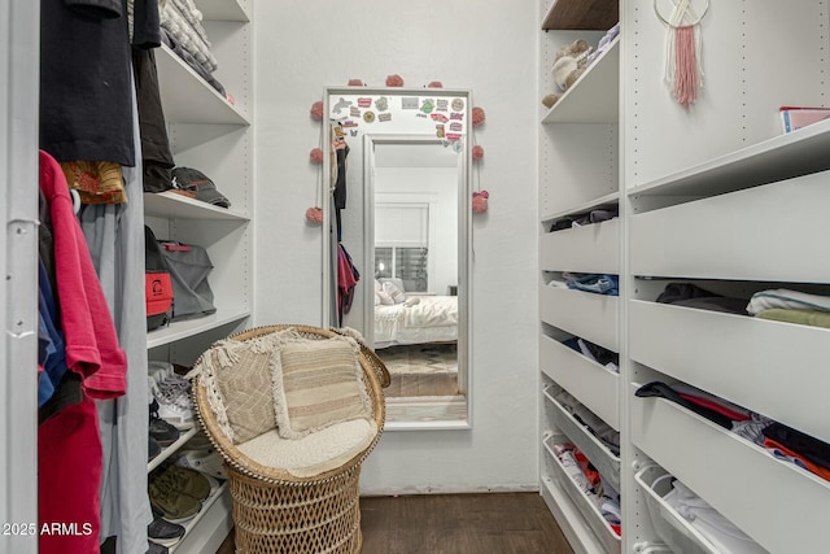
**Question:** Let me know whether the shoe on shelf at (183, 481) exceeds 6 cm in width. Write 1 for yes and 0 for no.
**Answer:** 1

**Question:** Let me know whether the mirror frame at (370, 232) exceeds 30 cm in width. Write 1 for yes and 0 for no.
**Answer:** 1

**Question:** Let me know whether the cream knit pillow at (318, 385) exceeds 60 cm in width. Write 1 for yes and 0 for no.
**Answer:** 0

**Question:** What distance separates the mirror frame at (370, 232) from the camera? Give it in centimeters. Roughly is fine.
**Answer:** 232

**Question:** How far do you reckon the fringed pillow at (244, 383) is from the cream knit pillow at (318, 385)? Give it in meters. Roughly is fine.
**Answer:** 0.28

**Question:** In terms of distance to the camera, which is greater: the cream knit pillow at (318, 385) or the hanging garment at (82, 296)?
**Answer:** cream knit pillow

